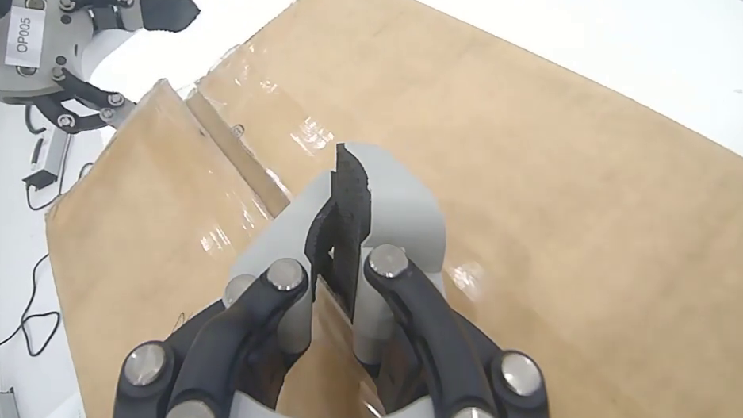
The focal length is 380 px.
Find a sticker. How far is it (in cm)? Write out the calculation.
Location: (25, 38)
Edge pixels: (22, 66), (29, 9)
Apparent size = √((29 − 22)² + (66 − 9)²) = 57 px
Real size ≈ 3.4 cm
Depth = focal length × real size / apparent size = 380 × 3.4 / 57 = 22.7 cm
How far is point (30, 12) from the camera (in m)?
0.216
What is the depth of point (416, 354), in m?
0.073
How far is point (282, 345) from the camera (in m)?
0.083
